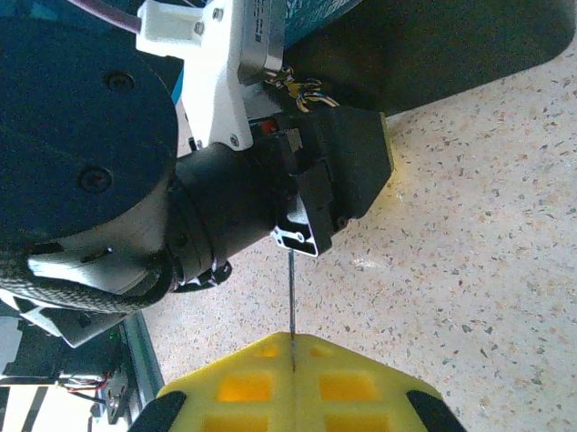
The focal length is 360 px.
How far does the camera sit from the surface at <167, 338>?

40.4 cm

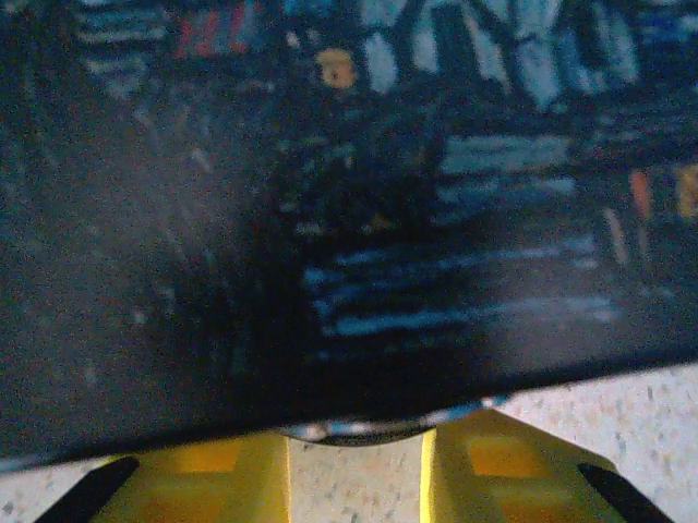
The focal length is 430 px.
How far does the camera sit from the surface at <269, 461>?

6.8 cm

